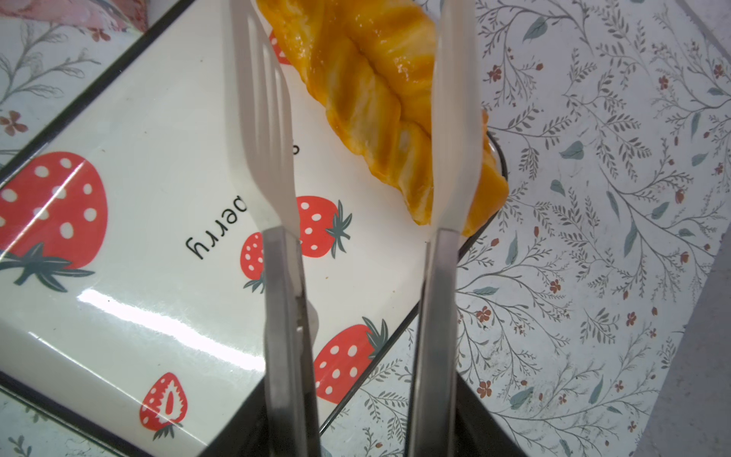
**Suppose a half-photo thumbnail must exclude the part of the strawberry tray at pixel (149,166). Which half, right or left, should it show?**
Right.

**In a list sorted by increasing x-coordinate, would an object exactly at the image centre come after or before the strawberry tray at pixel (149,166)?**
After.

